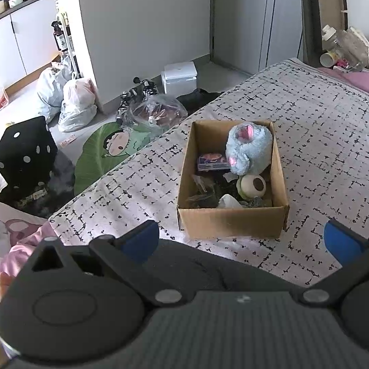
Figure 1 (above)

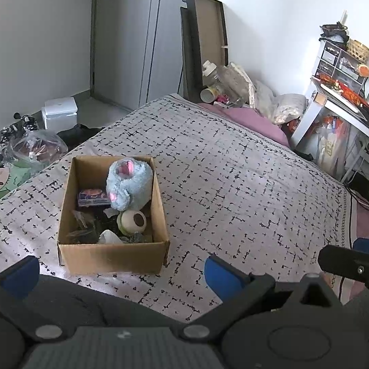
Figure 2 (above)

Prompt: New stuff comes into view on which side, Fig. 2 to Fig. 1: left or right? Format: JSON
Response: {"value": "left"}

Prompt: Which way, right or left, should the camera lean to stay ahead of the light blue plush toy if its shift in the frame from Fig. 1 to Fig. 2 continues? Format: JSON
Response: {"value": "left"}

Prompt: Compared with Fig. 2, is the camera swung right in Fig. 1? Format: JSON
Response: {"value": "no"}

